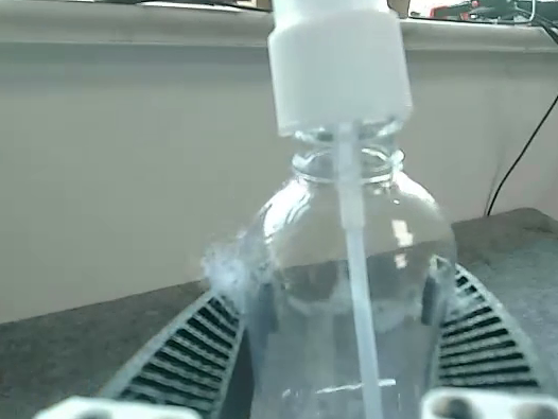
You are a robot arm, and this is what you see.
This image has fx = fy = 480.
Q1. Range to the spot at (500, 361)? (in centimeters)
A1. Around 8.4 centimeters.

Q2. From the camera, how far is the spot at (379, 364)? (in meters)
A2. It's roughly 0.100 meters from the lens.

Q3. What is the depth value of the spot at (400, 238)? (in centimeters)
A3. It's about 9.4 centimeters away.

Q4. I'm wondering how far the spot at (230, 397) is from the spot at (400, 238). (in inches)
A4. Roughly 1.8 inches.

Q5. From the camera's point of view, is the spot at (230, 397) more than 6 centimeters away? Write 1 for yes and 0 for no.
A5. 1

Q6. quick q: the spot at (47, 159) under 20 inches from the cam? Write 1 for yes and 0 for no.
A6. 1

